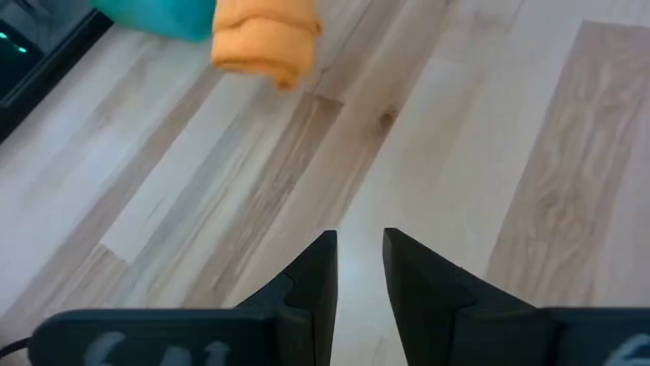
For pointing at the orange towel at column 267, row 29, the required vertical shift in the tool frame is up.
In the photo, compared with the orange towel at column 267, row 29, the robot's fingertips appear lower.
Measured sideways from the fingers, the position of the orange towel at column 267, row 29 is 4.9 cm to the left.
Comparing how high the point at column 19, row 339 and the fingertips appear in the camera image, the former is lower.
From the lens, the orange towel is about 20.7 cm away.
